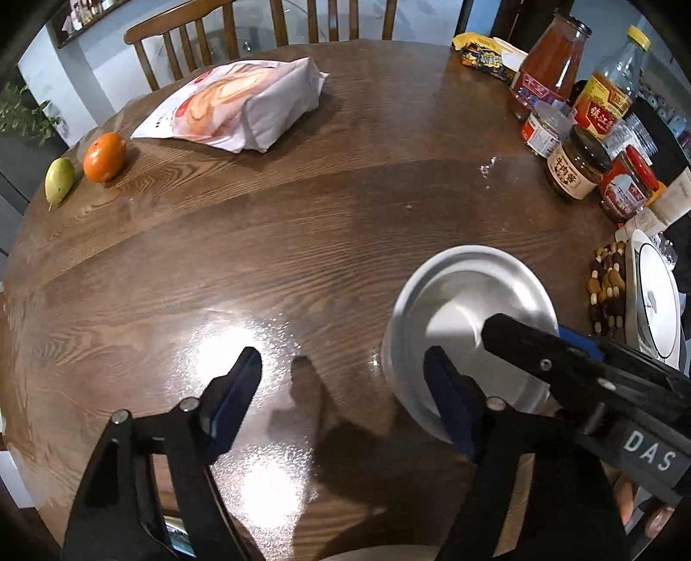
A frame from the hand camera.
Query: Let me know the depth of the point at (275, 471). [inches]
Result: 5.0 inches.
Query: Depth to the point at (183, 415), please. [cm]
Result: Close to 6.5 centimetres.
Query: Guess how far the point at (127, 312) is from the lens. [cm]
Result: Close to 15.5 centimetres.
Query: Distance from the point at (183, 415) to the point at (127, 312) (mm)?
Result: roughly 153 millimetres
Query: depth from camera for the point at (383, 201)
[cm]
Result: I'd estimate 19.0 centimetres.
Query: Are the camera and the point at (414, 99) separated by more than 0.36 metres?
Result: Nope.
